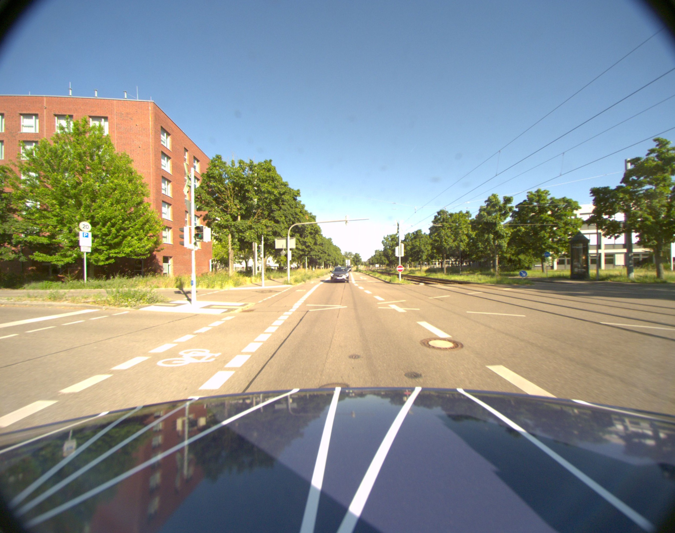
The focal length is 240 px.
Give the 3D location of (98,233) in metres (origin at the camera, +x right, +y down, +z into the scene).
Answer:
(-18.03, -2.69, 17.81)

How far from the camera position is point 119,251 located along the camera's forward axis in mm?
18797

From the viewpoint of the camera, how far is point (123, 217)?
18.3 m

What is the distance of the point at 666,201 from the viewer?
843 inches

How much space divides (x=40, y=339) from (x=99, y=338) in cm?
122

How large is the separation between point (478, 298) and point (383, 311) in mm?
5970

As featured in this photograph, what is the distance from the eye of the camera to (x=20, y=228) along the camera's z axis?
1564 centimetres

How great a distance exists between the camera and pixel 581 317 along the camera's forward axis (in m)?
7.37

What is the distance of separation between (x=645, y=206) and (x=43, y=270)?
183 ft

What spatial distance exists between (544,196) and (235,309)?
3946cm

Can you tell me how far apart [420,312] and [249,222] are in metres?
15.4

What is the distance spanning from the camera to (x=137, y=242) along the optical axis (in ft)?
63.9

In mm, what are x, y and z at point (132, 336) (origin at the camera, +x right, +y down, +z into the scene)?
(-5139, 1677, 5894)

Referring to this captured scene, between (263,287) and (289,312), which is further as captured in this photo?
(263,287)

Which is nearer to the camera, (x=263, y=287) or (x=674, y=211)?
(x=263, y=287)

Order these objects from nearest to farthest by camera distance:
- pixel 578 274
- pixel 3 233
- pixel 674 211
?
pixel 3 233, pixel 674 211, pixel 578 274

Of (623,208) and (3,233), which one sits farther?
(623,208)

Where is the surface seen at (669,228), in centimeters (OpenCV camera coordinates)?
(2799, -344, 2007)

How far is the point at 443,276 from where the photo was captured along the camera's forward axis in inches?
1262

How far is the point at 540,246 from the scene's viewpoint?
31.6m

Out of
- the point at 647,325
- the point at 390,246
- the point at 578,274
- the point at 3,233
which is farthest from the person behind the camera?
the point at 390,246

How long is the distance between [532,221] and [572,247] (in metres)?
7.32

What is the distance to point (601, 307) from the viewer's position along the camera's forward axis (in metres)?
9.05
